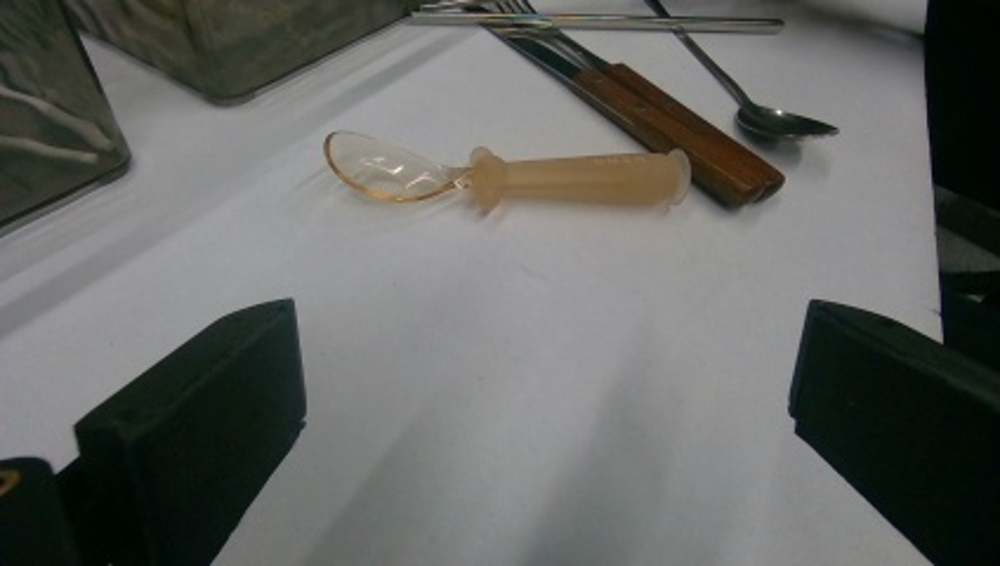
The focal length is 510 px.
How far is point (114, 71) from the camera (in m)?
0.198
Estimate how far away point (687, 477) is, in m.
0.129
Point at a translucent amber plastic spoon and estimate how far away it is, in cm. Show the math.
Pixel: (633, 180)
Edge pixels: (332, 167), (687, 187)
Apparent span = √((687 − 332)² + (187 − 167)²) = 356 px
Actual span ≈ 12.8 cm
Depth = focal length × actual span ÷ apparent span = 510 × 12.8 ÷ 356 = 18.3 cm
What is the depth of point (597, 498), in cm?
12.3
